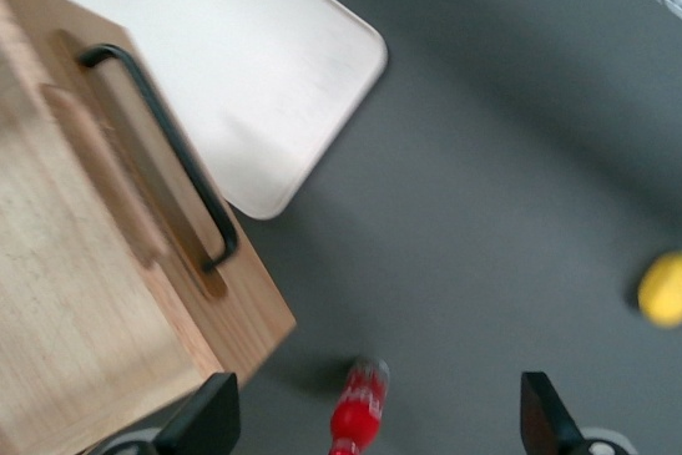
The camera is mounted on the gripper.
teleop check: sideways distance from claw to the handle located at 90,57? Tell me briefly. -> 19.3 cm left or so.
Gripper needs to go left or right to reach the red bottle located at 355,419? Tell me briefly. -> Left, judging by the image.
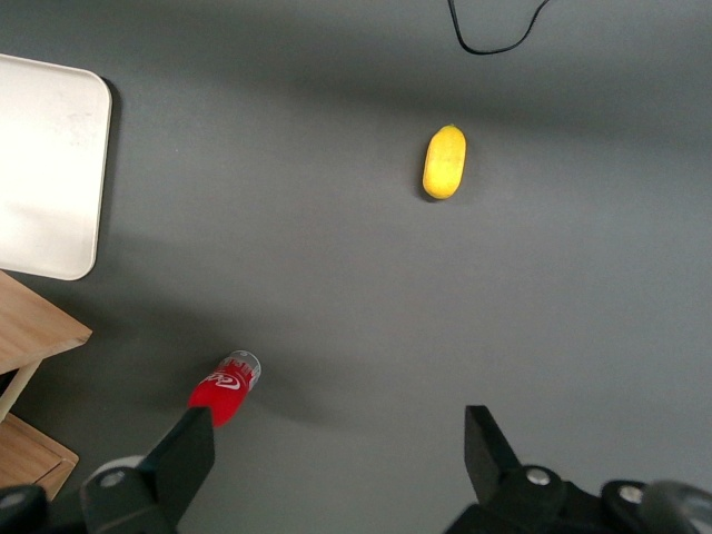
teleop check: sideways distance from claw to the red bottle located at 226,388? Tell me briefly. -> 14.3 cm left or so.
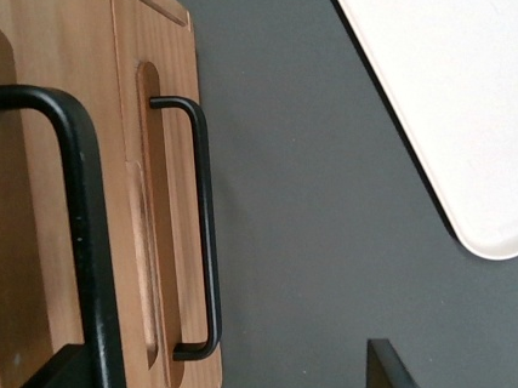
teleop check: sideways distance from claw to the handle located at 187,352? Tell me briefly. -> 3.4 cm left or so.
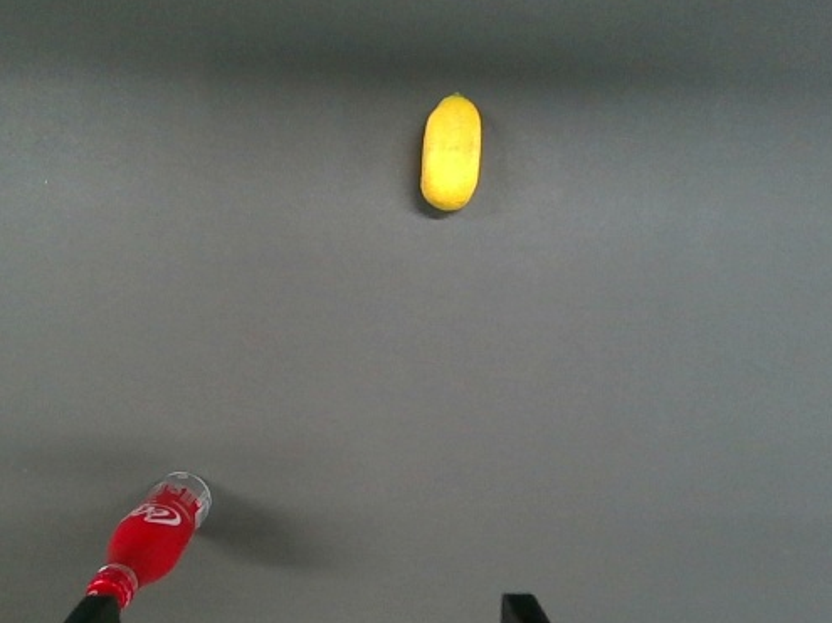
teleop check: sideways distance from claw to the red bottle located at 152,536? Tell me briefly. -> 13.3 cm left or so.
